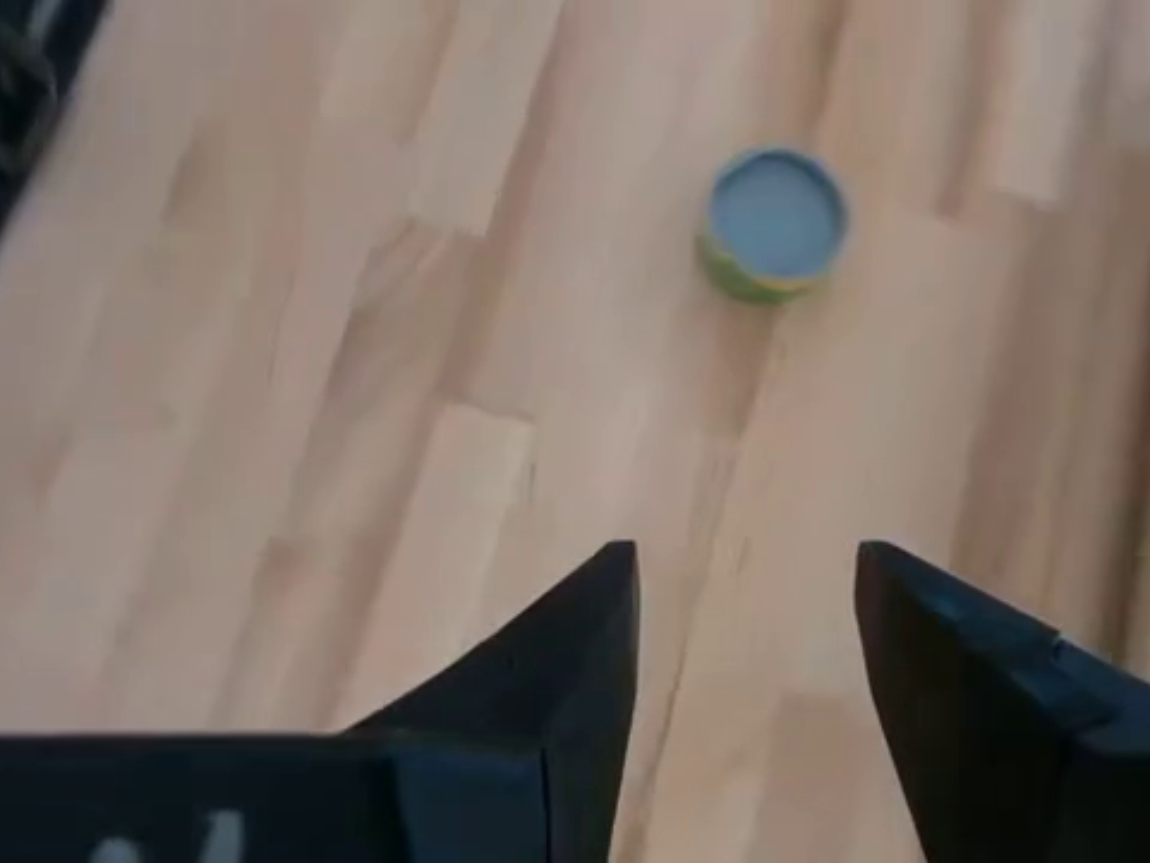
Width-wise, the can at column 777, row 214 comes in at 63 millimeters.
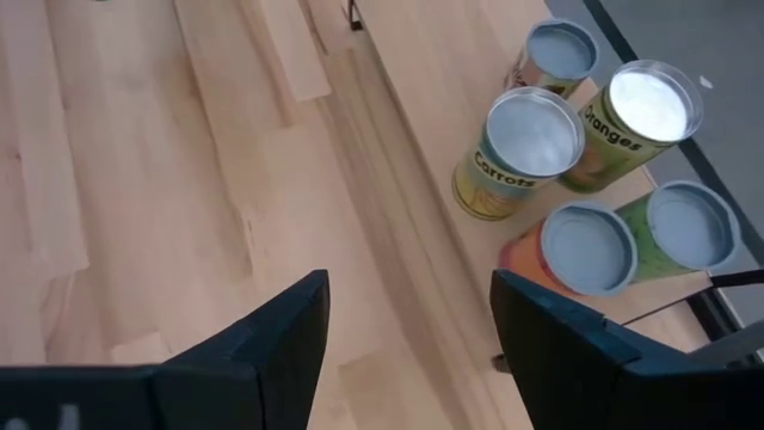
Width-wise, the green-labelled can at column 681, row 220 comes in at 70 millimeters.
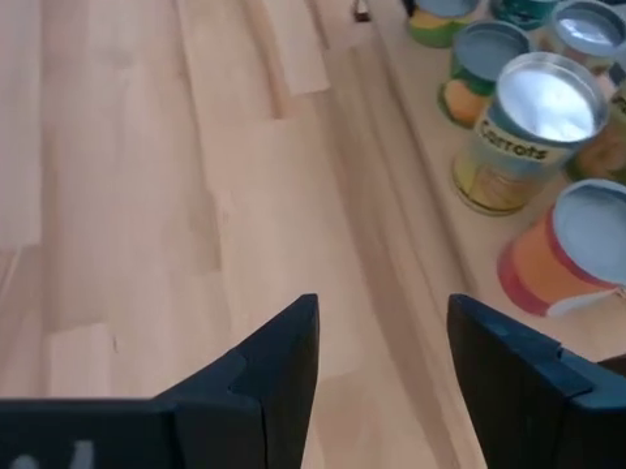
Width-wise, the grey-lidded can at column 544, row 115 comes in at 63 millimeters.
